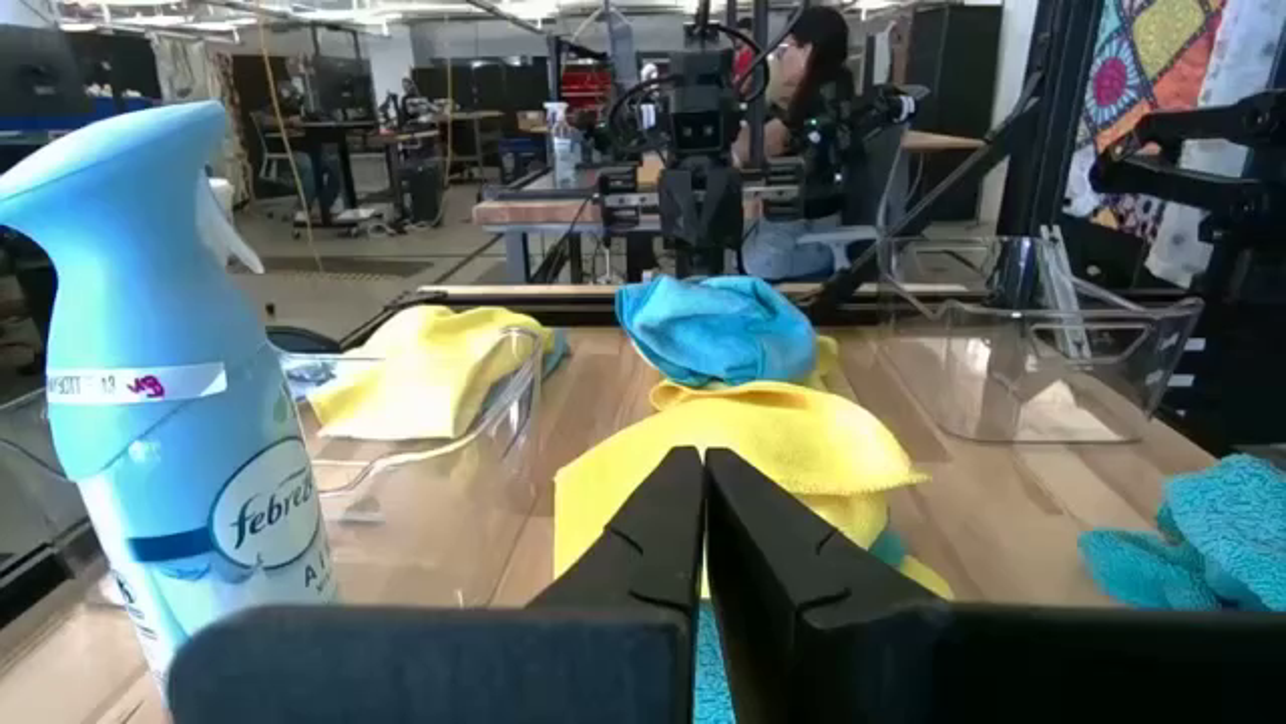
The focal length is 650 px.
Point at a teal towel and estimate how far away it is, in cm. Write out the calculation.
Pixel: (716, 328)
Opposite edges: (628, 333), (813, 328)
Apparent size = sqrt((813 - 628)^2 + (333 - 328)^2) = 185 px
True size: about 15.9 cm
Depth = focal length * true size / apparent size = 650 * 15.9 / 185 = 55.9 cm
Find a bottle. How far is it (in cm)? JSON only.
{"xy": [171, 409], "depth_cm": 16.8}
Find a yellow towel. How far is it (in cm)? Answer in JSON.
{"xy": [408, 399], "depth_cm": 51.2}
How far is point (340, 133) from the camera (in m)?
4.60
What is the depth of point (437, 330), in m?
0.56
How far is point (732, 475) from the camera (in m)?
0.09
